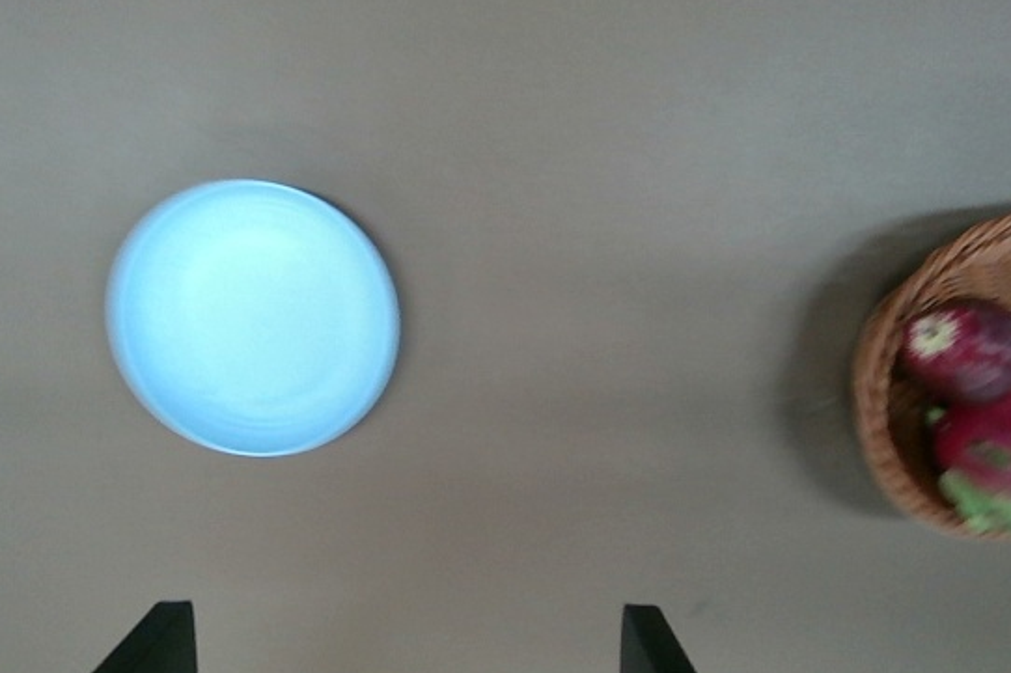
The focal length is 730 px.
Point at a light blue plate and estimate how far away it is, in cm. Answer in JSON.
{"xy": [254, 301], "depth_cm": 52.6}
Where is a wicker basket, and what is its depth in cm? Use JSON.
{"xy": [997, 258], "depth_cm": 51.5}
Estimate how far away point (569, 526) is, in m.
0.586
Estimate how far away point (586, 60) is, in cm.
50.8
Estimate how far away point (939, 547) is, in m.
0.604
